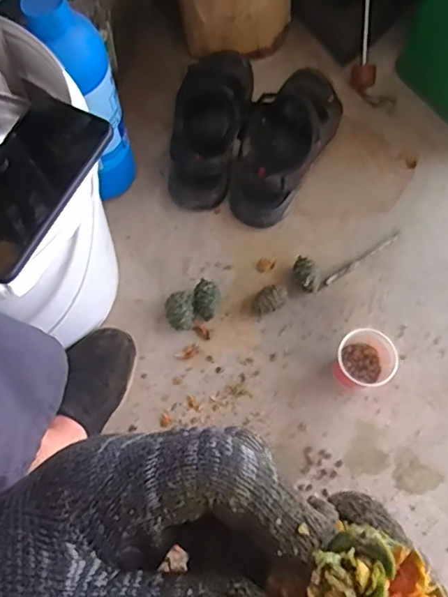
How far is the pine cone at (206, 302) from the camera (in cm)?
77.6
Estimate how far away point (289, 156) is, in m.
0.789
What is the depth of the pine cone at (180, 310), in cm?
76.9
